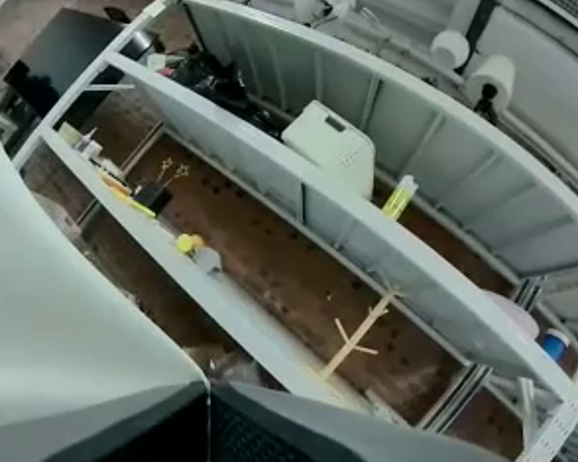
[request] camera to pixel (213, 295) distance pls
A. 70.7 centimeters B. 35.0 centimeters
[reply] A
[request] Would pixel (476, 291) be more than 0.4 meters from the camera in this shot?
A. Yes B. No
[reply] A
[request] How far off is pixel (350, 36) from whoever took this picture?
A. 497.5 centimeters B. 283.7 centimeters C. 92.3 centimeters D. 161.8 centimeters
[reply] D
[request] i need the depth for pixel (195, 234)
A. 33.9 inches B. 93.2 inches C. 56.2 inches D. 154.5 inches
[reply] C
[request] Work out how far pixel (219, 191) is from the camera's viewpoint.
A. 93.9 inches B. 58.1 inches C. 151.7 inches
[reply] B
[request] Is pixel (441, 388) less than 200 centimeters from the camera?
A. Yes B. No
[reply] A
